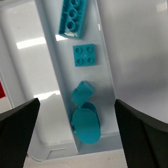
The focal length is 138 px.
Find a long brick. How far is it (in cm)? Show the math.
Pixel: (72, 18)
Edge pixels: (61, 16), (84, 19)
Size in the image = √((84 - 61)² + (19 - 16)²) = 23 px
True size ≈ 3.3 cm
Distance = focal length · true size / size in the image = 138 · 3.3 / 23 = 19.8 cm
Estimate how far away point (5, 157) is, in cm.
8.5
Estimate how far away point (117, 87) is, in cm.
23.1
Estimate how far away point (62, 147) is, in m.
0.25
